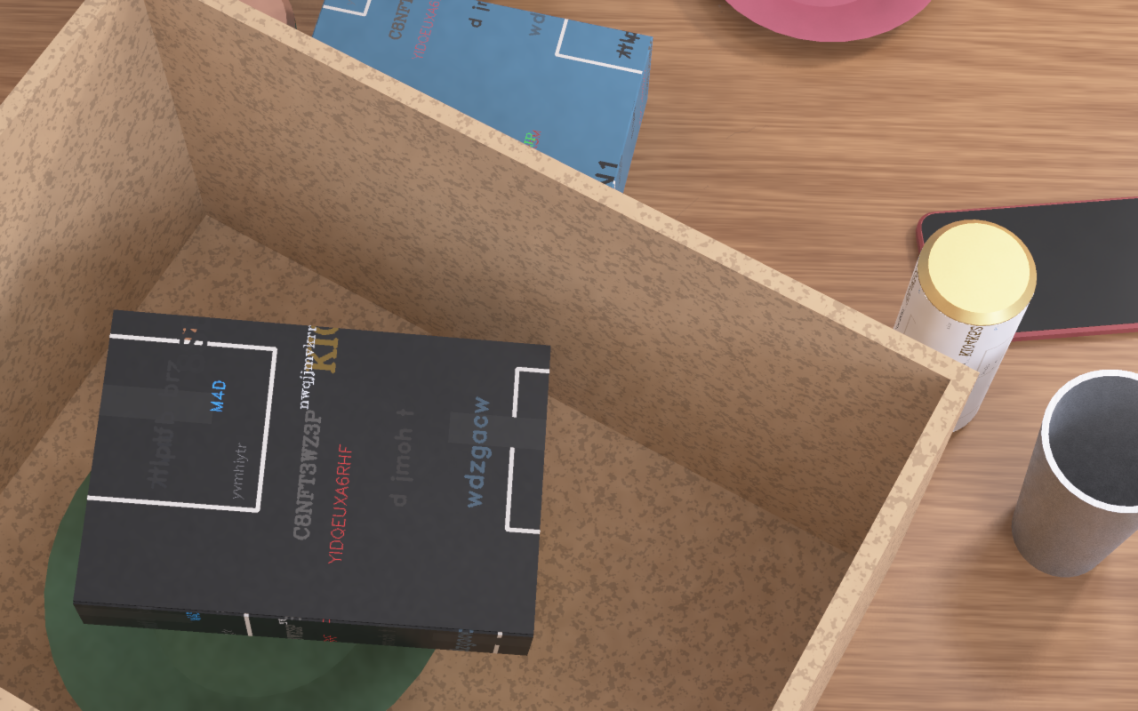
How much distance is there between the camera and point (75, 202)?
0.948 metres

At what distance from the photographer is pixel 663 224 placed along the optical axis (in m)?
0.845

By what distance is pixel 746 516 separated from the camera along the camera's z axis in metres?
1.024

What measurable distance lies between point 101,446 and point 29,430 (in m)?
0.172

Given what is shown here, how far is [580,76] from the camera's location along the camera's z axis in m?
1.061

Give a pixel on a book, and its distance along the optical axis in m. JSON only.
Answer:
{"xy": [316, 484], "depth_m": 0.865}

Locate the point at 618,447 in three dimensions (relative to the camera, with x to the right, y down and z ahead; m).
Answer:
(0.024, 0.045, 1.039)

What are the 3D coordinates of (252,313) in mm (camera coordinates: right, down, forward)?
(-160, -21, 1067)

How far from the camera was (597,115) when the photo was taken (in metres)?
1.052

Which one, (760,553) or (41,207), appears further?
(760,553)

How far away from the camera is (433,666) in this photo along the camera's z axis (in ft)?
3.249

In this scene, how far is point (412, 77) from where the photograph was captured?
106.0 centimetres

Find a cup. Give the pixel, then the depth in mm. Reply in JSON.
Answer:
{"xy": [1093, 464], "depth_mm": 1006}

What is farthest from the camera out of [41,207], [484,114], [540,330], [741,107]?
[741,107]

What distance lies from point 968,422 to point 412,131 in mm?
335

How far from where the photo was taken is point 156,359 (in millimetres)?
877

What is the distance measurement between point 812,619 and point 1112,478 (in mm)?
158

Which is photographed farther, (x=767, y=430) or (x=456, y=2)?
(x=456, y=2)

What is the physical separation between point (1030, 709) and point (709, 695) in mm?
151
